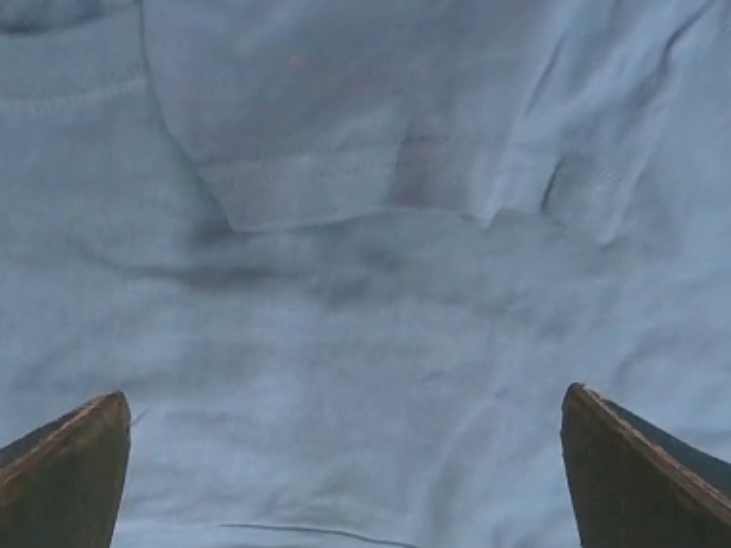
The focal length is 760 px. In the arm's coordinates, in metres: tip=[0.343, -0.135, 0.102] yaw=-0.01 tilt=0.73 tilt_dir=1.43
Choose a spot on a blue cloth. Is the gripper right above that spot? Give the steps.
Blue cloth: pixel (329, 156)
Going straight down, the gripper lands at: (314, 333)
Offset right in the image ≈ 0.005 m
Offset up in the image ≈ 0.055 m
Image right, in the arm's axes = (cos(yaw), sin(yaw)) = (cos(-0.01), sin(-0.01)) = (1.000, -0.010)
Image up, in the arm's axes = (-sin(yaw), cos(yaw)) = (0.010, 1.000)
Move = offset right × image right + offset up × image up = 0.005 × (1.000, -0.010) + 0.055 × (0.010, 1.000) = (0.006, 0.055) m
Target = tip + move = (0.343, -0.135) + (0.006, 0.055) = (0.349, -0.080) m
Length of the move = √(0.006² + 0.055²) = 0.055 m
Lined up (within 0.02 m)? 0.055 ≥ 0.02, so no
